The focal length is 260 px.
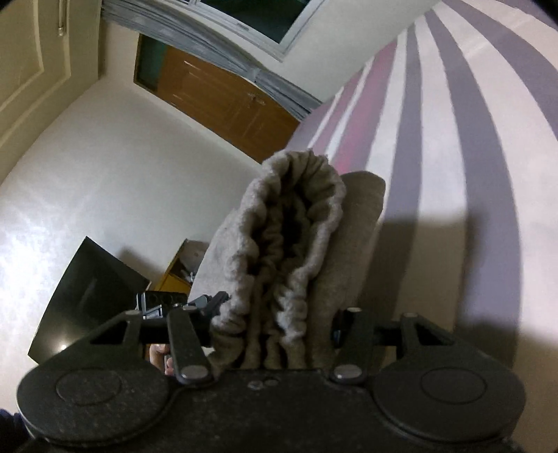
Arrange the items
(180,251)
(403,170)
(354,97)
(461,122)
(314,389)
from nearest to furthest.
(314,389) → (461,122) → (403,170) → (354,97) → (180,251)

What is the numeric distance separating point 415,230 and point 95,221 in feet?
8.063

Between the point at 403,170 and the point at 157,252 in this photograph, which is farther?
the point at 157,252

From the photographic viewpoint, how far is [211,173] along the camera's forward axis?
2.570m

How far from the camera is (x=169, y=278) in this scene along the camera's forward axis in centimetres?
178.0

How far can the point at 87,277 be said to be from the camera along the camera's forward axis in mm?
1580

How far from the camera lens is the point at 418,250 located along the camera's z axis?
215 millimetres

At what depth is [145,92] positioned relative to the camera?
2.336 metres

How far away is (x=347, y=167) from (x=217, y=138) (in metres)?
2.425

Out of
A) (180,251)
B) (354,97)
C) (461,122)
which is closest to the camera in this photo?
(461,122)

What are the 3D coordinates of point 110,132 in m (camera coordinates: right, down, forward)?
(-1.684, -1.064, 2.156)

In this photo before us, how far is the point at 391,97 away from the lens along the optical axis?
1.495 ft

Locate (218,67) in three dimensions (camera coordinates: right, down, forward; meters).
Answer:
(-0.414, -1.318, 1.691)

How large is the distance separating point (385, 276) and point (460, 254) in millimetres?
85

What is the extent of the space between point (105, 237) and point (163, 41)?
1.809m

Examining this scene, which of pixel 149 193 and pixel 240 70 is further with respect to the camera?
pixel 149 193

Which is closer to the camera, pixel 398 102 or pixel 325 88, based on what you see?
pixel 398 102

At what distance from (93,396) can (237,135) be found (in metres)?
2.669

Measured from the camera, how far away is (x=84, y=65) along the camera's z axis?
175.7 cm

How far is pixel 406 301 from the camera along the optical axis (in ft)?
0.642

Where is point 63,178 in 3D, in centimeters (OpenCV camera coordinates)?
(-202.9, -53.8, 185.5)

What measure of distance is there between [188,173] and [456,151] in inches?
99.02

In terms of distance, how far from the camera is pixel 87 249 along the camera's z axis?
1659 mm
